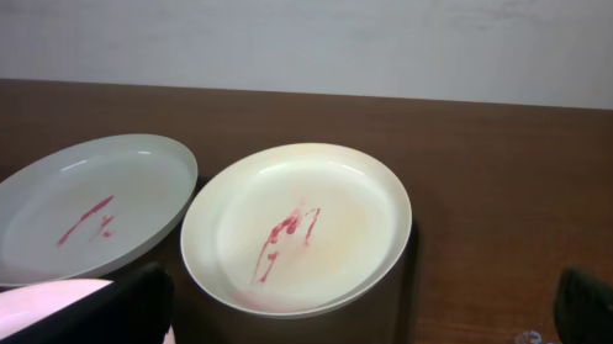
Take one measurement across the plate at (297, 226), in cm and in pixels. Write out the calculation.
Actual span ≈ 18.2 cm
Opposite edges: (181, 231), (410, 231)
Span in the image = 410 − 181 = 229 px
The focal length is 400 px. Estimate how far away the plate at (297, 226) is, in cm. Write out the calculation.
Depth = focal length × actual span ÷ span in the image = 400 × 18.2 ÷ 229 = 31.8 cm
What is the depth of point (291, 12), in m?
0.591
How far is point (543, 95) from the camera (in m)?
0.609
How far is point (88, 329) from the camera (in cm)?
6.8
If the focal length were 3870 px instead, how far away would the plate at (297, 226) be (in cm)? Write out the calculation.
Depth = focal length × actual span ÷ span in the image = 3870 × 18.2 ÷ 229 = 307.6 cm
